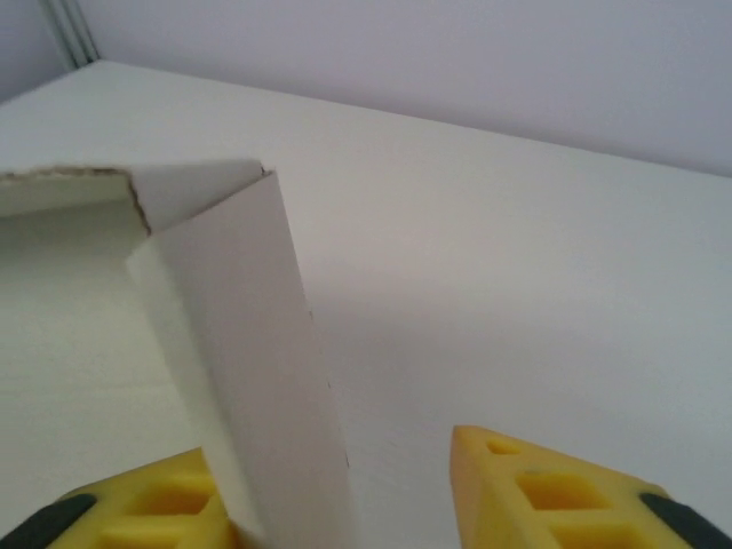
1. distance from camera to the paper box at (240, 343)?
Roughly 6.5 cm from the viewpoint.
2. The surface at (447, 474) or the surface at (392, 166): which one is farther away from the camera?
I'd go with the surface at (392, 166).
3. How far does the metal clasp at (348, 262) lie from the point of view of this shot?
I don't see a metal clasp.
4. With the surface at (661, 509) as zero, what's the depth of the surface at (365, 347)?
It's 21.9 cm deeper.
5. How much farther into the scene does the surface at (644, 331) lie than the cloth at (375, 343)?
I can't tell, because I don't see any cloth.
